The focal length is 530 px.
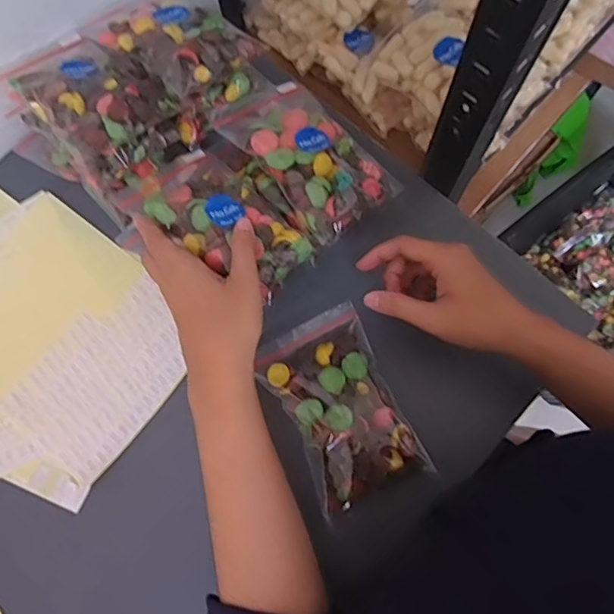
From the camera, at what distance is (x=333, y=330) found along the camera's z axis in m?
0.433

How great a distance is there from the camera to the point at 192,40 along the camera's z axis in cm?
41.0

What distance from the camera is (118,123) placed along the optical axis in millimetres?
398

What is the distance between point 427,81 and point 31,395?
422 millimetres

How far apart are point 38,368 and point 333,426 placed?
0.253 metres

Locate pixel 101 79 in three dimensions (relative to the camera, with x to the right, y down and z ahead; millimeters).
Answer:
(-159, -176, 412)

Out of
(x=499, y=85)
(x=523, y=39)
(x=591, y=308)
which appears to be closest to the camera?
(x=523, y=39)

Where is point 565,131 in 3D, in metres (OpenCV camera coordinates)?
(0.641, -0.434, 1.317)

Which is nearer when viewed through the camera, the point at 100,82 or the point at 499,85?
the point at 499,85

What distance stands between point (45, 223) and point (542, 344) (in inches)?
16.66

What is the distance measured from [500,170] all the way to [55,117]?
759mm

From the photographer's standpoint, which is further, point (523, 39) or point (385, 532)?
point (385, 532)

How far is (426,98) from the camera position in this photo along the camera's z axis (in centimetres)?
45.5

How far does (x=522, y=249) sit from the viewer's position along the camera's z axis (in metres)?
1.352

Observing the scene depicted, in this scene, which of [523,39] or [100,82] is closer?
[523,39]

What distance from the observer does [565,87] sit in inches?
37.20

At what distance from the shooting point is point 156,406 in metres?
0.436

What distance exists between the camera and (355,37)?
1.622 ft

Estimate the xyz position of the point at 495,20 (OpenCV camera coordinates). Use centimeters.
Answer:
(11.1, -16.9, 31.3)

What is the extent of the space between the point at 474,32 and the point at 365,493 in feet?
1.049

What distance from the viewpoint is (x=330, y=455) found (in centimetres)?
39.5

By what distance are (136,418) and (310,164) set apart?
0.810 feet

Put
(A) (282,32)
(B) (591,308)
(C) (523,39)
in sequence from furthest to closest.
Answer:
(B) (591,308)
(A) (282,32)
(C) (523,39)
